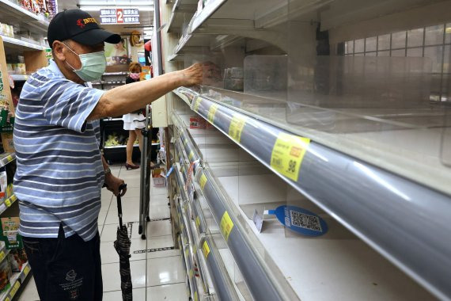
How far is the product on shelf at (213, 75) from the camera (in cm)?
187.1
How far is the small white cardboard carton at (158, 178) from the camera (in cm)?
515.6
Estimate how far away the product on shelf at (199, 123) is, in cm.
247.7
